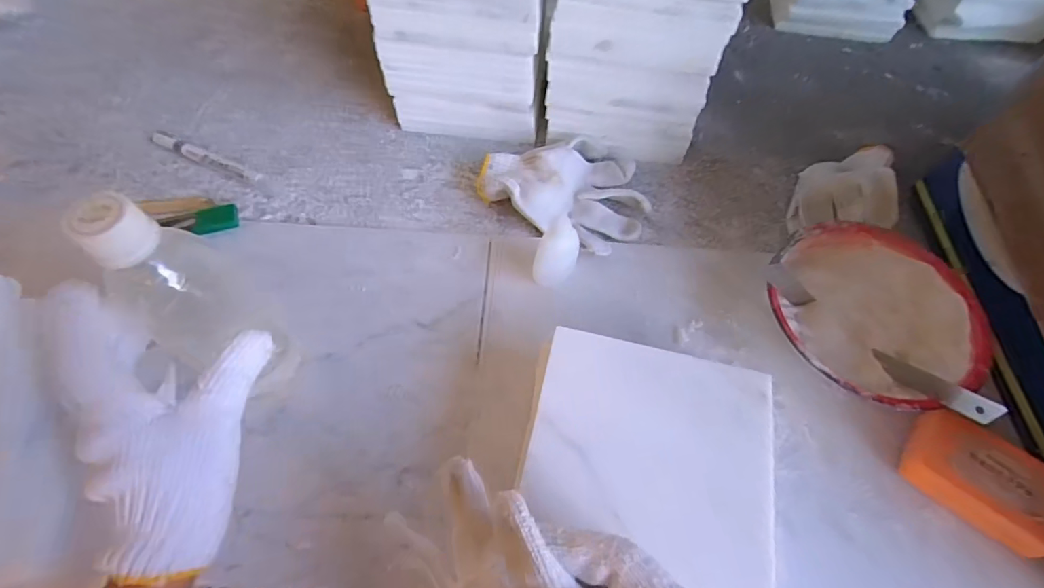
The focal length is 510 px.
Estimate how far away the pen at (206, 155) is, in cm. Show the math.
Opposite edges: (151, 134), (261, 183)
Actual span across the view ≈ 12.6 cm
Span in the image = sqrt((261 - 151)^2 + (183 - 134)^2) = 120 px
Depth = focal length * actual span / span in the image = 510 * 12.6 / 120 = 53.5 cm
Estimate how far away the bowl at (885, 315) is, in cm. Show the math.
Opposite edges: (788, 244), (980, 389)
Actual span across the view ≈ 19.8 cm
Span in the image = sqrt((980 - 788)^2 + (389 - 244)^2) = 241 px
Depth = focal length * actual span / span in the image = 510 * 19.8 / 241 = 41.9 cm
